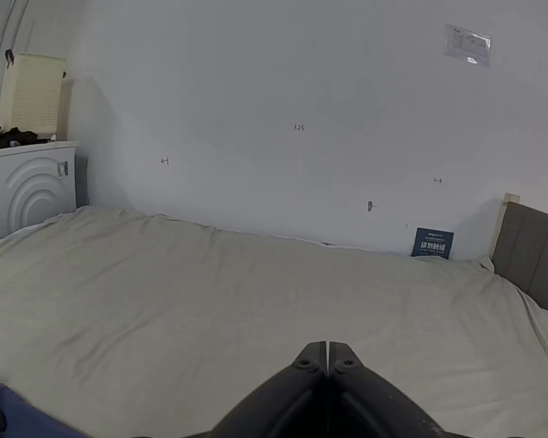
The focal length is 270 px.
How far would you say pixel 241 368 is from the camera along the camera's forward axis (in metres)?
0.43

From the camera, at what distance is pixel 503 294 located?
643 mm

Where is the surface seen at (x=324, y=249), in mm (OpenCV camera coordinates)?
(191, 117, 1024)

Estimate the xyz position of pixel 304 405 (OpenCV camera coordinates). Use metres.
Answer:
(0.007, 0.056, 0.070)

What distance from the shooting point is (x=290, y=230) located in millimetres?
1198

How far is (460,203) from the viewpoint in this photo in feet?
3.23

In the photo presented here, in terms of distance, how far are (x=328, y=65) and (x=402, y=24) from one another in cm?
38.1

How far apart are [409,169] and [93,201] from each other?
5.684 ft

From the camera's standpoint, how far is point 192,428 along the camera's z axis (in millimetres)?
307

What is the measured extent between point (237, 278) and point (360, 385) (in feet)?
2.30

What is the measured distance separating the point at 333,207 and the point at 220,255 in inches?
20.24

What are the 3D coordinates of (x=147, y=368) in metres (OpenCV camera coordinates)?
(-0.229, 0.249, 0.403)

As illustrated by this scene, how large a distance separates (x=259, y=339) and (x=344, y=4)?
127.1 centimetres

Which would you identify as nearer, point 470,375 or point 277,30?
point 470,375

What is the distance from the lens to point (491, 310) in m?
0.57

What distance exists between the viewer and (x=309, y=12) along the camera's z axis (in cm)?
97.0

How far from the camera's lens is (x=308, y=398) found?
7.3 cm

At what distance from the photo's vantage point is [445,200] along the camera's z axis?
39.41 inches

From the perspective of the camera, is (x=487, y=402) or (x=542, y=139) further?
(x=542, y=139)

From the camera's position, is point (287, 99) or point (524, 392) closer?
point (524, 392)

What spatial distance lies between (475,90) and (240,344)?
1.26 meters
